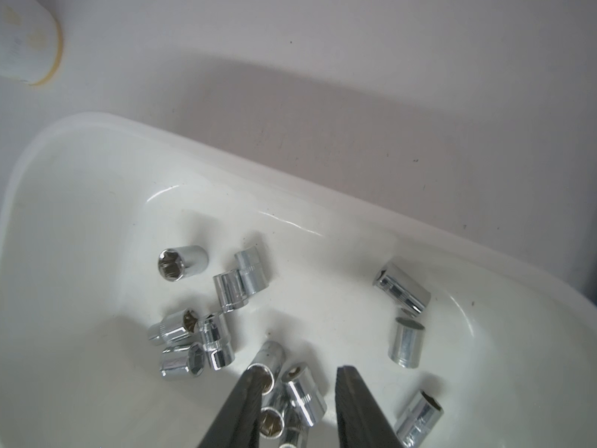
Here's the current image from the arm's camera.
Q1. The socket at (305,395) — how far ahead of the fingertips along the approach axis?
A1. 0.026 m

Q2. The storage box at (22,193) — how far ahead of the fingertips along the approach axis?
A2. 0.048 m

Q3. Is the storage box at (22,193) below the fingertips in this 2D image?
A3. no

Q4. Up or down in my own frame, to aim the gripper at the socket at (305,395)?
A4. down

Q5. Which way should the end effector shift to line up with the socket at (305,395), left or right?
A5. right

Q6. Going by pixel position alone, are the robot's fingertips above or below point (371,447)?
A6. above

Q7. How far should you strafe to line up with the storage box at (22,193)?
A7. left 0.122 m

